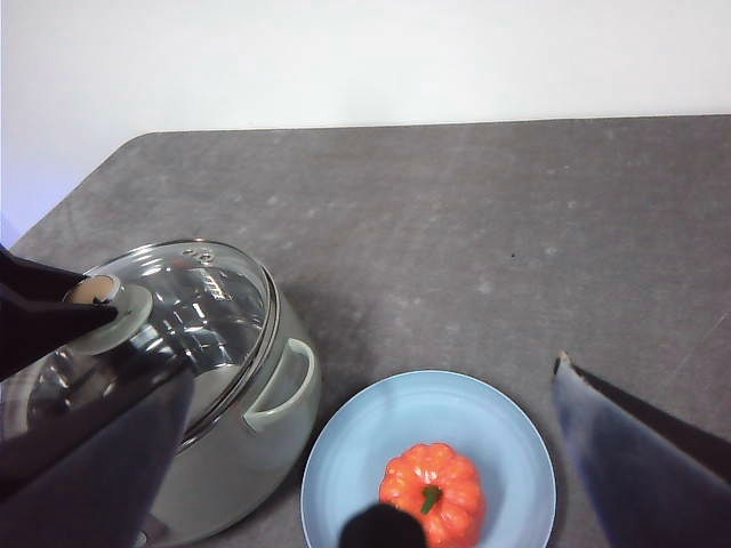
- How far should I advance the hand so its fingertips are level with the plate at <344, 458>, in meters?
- about 0.247 m
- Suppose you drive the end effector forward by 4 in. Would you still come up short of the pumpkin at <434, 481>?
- yep
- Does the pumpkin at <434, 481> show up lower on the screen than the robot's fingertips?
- yep
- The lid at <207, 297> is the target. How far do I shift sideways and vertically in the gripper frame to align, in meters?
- left: 0.165 m, down: 0.135 m
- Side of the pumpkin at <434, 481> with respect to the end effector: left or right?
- right
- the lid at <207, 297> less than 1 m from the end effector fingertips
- yep
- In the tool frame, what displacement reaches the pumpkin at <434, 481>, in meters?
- right: 0.044 m, down: 0.203 m, forward: 0.177 m
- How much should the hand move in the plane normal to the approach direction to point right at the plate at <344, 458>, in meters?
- left: 0.026 m, down: 0.244 m
